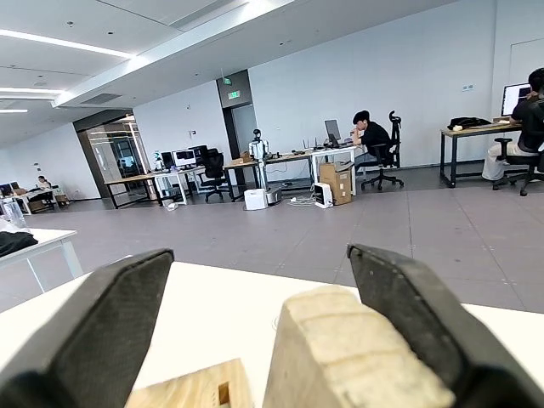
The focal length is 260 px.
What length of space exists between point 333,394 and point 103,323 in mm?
62

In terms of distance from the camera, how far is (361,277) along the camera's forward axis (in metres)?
0.09

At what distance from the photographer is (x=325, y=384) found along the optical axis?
64mm

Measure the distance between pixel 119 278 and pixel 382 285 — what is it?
0.247ft

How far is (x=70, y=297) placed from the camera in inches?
2.72

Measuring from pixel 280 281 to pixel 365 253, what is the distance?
367mm

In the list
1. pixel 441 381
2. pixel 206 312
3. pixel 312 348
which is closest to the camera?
pixel 441 381

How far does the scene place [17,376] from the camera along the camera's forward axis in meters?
0.05

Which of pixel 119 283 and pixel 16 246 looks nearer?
pixel 119 283

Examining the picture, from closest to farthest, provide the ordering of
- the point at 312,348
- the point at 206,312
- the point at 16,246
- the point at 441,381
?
the point at 441,381 → the point at 312,348 → the point at 206,312 → the point at 16,246

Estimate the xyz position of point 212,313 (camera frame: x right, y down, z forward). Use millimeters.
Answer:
(-87, 136, 405)

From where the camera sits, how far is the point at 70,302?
0.225 feet

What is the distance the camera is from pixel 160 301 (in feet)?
0.30

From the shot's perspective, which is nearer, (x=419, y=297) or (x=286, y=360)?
(x=419, y=297)

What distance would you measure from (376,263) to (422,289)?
0.02 meters

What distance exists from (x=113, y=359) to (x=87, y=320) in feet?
0.05

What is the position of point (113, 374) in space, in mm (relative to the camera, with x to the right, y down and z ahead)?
(-44, 42, 74)

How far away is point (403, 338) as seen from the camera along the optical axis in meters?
0.07

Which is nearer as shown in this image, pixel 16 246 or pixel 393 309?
pixel 393 309

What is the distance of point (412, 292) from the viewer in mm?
63

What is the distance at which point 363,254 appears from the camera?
0.290 ft

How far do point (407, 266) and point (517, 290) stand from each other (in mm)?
1718

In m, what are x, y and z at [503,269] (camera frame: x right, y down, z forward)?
(1.298, 0.233, 1.413)
